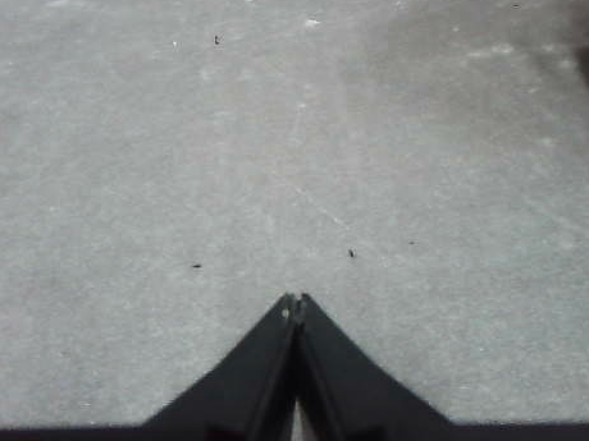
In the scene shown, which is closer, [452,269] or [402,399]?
[402,399]

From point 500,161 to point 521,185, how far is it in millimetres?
21

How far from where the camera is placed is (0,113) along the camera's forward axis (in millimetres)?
390

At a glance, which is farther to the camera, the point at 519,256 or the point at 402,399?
the point at 519,256

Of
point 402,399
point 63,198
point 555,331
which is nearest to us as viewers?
point 402,399

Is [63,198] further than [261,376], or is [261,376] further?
[63,198]

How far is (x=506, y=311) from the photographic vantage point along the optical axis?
0.231 m

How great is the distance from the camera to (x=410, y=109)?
347 mm

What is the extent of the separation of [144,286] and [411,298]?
11.7 cm

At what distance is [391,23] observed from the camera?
1.438 ft

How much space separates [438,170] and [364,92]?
3.56 inches

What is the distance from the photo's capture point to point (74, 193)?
31.6cm

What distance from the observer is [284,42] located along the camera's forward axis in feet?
1.414

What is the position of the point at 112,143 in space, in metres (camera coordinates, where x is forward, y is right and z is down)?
(0.350, -0.110, -0.046)

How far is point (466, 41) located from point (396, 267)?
22.3 cm

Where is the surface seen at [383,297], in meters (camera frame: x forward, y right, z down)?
(0.243, 0.037, 0.032)

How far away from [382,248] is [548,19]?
0.264 meters

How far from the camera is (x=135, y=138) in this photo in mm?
351

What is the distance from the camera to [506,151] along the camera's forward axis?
0.308m

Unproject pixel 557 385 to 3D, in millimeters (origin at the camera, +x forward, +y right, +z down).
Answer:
(206, 92, 58)

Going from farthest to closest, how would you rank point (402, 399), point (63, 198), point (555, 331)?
point (63, 198), point (555, 331), point (402, 399)

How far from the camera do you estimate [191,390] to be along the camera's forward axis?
3.51 inches

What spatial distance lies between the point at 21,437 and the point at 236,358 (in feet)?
0.148
